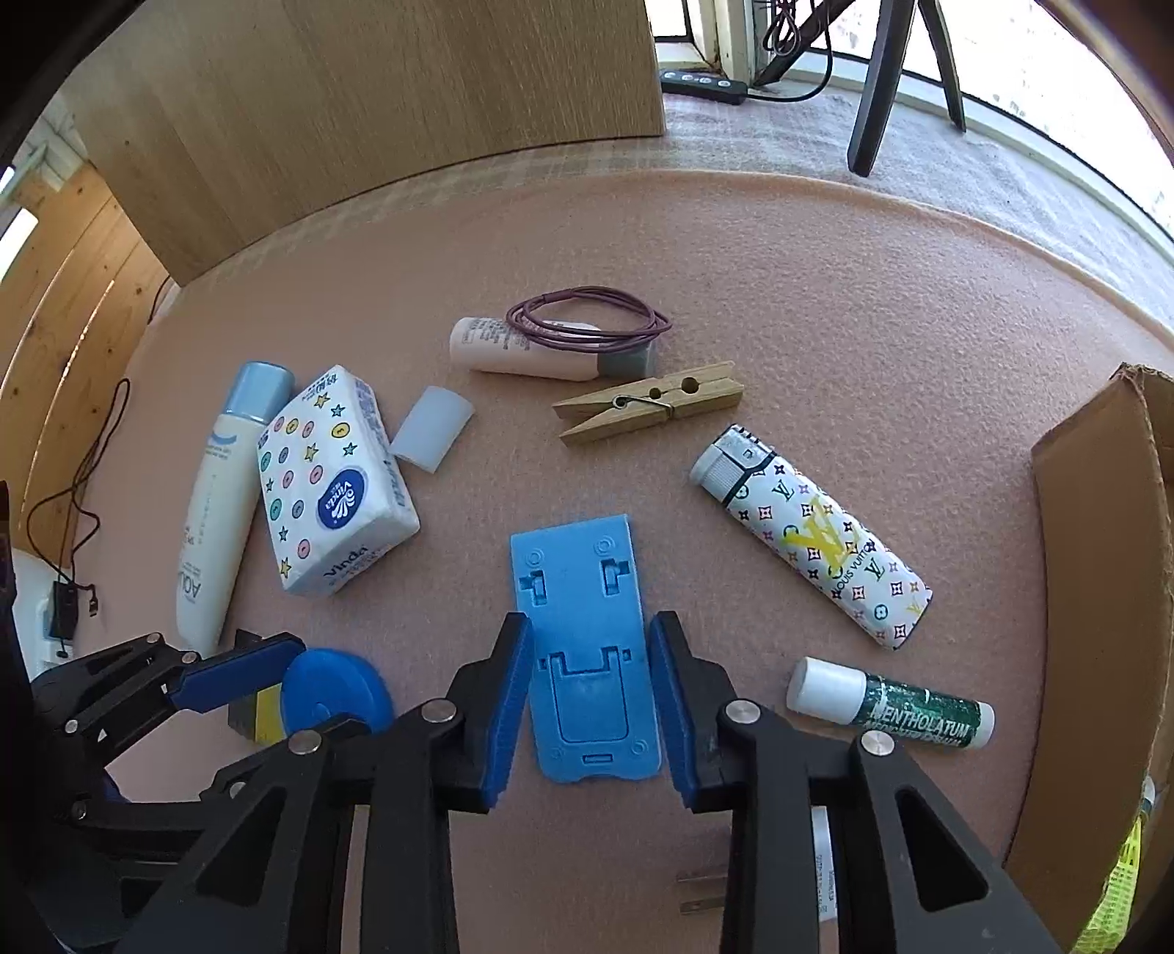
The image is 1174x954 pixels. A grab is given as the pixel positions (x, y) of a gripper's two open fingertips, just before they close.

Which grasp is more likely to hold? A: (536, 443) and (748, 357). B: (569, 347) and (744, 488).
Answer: A

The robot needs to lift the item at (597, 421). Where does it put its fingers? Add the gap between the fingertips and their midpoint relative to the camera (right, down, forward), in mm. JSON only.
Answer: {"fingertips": [[471, 440], [602, 301]], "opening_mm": 70, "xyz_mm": [-18, -50, 153]}

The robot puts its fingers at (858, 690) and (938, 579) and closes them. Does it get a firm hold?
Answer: No

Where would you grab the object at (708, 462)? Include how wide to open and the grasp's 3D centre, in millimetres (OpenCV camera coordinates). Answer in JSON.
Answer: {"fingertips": [[768, 600], [854, 485]], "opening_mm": 45, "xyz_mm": [66, 9, 121]}

